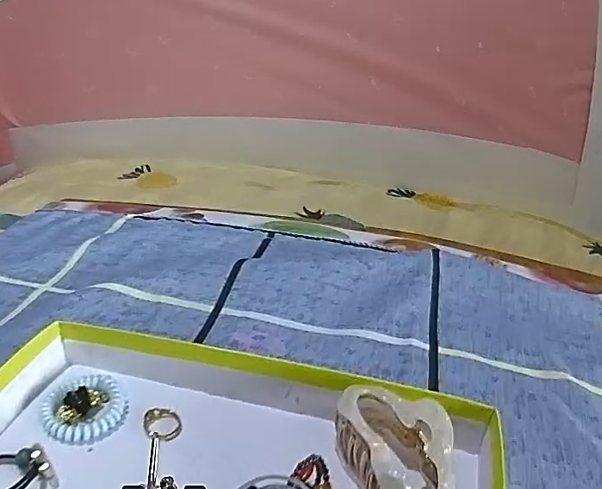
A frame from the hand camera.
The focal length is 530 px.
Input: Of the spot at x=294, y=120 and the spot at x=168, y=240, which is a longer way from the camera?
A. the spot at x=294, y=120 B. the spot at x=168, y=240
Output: A. the spot at x=294, y=120
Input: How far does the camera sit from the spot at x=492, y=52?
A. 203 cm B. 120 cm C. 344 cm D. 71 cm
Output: B. 120 cm
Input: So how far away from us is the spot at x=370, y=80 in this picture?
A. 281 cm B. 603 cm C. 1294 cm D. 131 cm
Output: D. 131 cm
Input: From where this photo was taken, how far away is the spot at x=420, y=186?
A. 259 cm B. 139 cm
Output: B. 139 cm
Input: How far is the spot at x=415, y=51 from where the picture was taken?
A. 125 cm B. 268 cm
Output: A. 125 cm
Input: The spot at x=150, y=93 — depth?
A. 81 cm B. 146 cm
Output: B. 146 cm
